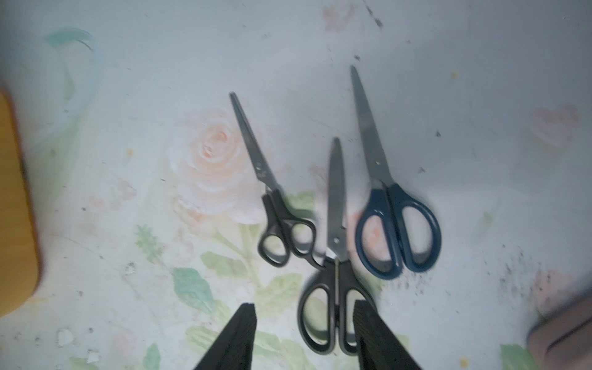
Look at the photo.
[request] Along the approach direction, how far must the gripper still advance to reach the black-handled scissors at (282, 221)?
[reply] Roughly 90 mm.
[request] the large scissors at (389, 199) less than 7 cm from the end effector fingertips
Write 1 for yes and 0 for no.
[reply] 0
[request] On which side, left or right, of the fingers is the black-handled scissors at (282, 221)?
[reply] Left.
